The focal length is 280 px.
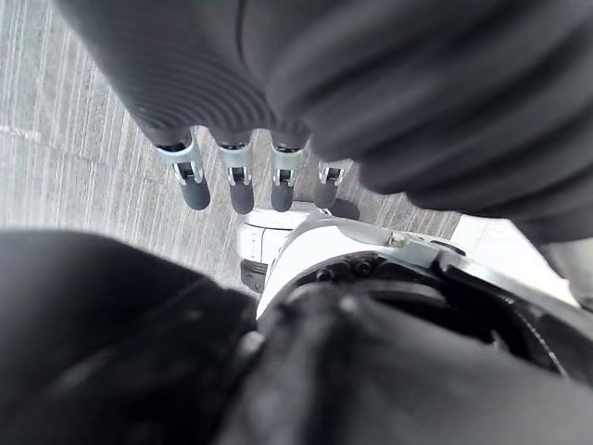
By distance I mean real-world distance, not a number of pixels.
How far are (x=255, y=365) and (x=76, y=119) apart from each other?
2.159ft

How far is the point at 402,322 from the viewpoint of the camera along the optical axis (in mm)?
66

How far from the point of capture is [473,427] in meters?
0.04

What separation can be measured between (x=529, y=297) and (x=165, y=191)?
22.64 inches

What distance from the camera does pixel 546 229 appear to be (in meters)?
0.07

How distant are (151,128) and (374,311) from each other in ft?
0.29

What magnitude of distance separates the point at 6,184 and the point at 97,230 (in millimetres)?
189

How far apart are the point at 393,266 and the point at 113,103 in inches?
23.45

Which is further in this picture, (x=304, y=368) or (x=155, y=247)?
(x=155, y=247)

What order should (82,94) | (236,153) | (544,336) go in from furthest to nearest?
(82,94) → (236,153) → (544,336)

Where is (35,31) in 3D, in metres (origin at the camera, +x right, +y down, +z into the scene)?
(-0.464, -0.345, 0.471)

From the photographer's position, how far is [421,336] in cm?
6.2

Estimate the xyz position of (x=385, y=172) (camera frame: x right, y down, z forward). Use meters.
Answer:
(0.020, -0.014, 0.067)

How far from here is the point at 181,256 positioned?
57.8cm

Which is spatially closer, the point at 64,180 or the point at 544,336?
the point at 544,336

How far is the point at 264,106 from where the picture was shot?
7.3cm

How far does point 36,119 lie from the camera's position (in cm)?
50.7

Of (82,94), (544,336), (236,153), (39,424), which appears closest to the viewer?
(39,424)

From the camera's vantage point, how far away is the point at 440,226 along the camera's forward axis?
0.56 m

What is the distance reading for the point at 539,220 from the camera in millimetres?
67

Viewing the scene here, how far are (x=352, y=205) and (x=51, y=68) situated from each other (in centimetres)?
59.0

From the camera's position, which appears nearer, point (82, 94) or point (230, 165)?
point (230, 165)

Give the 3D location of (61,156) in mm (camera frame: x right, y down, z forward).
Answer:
(-455, -140, 524)
